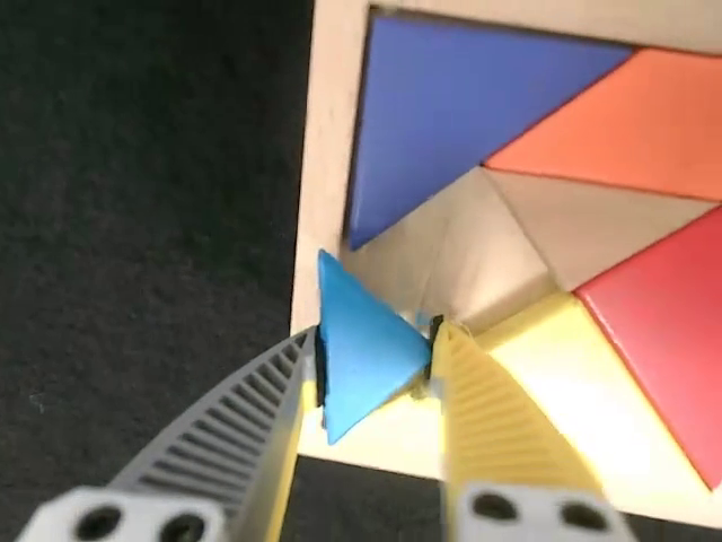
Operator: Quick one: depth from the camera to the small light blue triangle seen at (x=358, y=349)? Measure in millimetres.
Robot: roughly 110mm
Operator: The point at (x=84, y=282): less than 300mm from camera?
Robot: yep
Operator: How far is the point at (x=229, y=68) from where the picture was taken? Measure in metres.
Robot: roughly 0.105m
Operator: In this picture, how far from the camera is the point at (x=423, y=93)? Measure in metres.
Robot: roughly 0.101m
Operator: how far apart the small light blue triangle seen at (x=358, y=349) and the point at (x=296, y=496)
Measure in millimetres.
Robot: roughly 66mm
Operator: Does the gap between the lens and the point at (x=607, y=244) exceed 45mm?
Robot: yep
